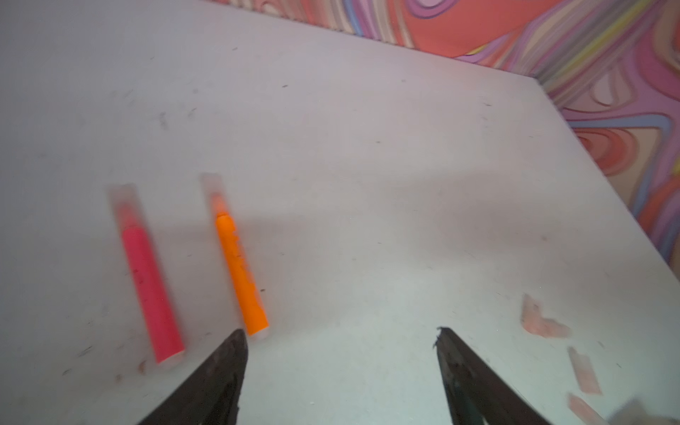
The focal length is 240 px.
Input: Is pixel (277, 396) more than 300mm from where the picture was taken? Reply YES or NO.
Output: NO
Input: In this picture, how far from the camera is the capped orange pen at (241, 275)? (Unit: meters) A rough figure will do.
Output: It's about 0.19m away.
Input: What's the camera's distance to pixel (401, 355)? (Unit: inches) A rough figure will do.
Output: Maybe 9in.
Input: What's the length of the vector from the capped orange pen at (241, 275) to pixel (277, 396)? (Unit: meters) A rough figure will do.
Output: Close to 0.09m.
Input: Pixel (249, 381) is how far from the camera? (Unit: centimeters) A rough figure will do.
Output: I'd estimate 18cm.
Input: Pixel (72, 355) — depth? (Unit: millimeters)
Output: That's 151mm.
